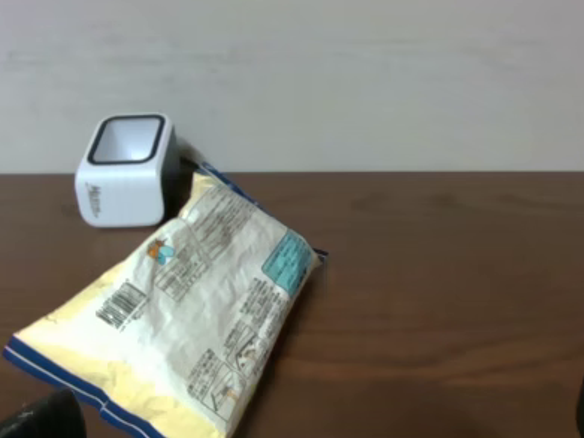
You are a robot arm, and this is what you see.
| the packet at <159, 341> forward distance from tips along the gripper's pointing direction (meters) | 0.14 |
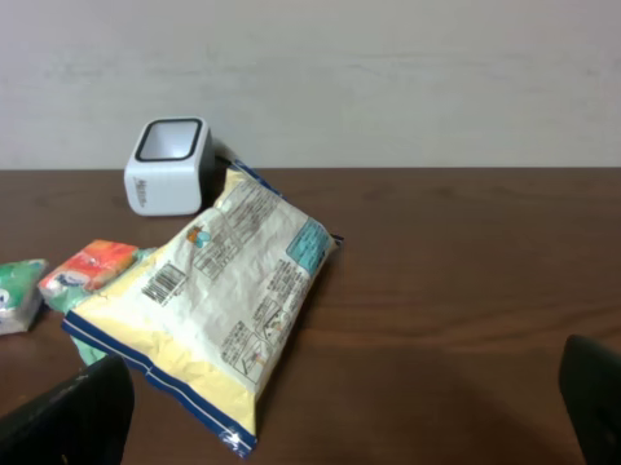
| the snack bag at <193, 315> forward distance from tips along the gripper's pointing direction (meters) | 0.14 |
